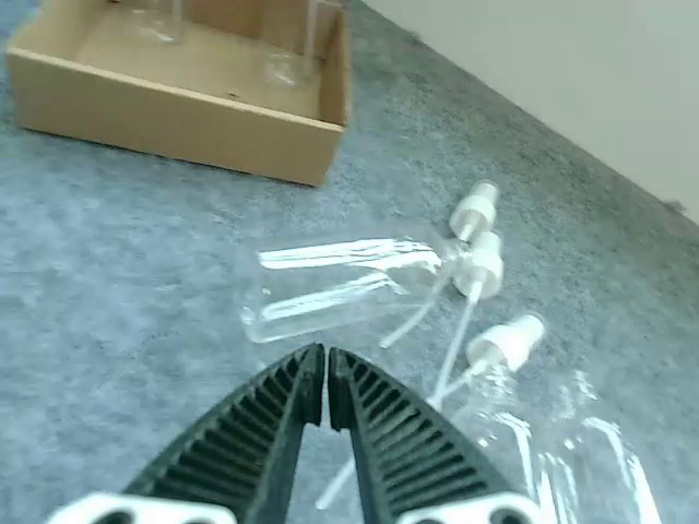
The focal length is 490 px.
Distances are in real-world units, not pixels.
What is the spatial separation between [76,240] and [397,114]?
0.750ft

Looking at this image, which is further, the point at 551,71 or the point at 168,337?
the point at 551,71

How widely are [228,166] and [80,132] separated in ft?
0.230

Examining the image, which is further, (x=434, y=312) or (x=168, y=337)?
(x=434, y=312)

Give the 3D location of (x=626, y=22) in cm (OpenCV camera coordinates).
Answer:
(19.1, -17.4, 35.6)

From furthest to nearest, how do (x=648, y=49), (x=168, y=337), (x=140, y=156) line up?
1. (x=648, y=49)
2. (x=140, y=156)
3. (x=168, y=337)

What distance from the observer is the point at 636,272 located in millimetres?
325

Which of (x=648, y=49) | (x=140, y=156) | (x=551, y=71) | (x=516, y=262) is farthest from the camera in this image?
(x=551, y=71)

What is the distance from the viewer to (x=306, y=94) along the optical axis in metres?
0.330

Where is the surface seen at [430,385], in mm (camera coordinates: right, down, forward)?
(31, 55, 219)

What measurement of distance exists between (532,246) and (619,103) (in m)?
0.167

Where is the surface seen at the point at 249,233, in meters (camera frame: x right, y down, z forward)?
(-0.055, -0.015, 0.242)

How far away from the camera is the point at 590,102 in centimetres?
39.6

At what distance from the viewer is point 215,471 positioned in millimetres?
83

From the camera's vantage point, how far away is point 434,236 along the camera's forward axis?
284 mm

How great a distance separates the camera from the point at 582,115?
404 mm

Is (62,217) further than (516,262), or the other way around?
(516,262)

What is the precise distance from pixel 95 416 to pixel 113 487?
0.025m

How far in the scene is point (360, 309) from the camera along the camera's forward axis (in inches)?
9.20

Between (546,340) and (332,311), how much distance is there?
0.117 meters

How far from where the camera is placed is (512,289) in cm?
27.6

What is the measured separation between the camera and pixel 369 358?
0.218 meters

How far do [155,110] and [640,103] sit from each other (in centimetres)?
34.5
